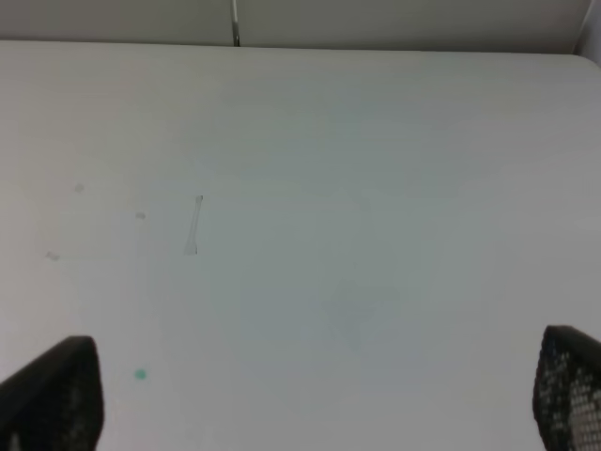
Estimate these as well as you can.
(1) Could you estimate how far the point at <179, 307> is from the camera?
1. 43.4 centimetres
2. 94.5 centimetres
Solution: 1.
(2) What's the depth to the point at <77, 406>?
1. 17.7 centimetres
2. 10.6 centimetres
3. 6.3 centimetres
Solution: 2.
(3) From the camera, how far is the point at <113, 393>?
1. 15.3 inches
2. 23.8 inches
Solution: 1.
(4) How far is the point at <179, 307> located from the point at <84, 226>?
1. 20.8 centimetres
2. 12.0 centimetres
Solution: 2.
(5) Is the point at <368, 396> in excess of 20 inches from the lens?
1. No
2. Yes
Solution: 1.
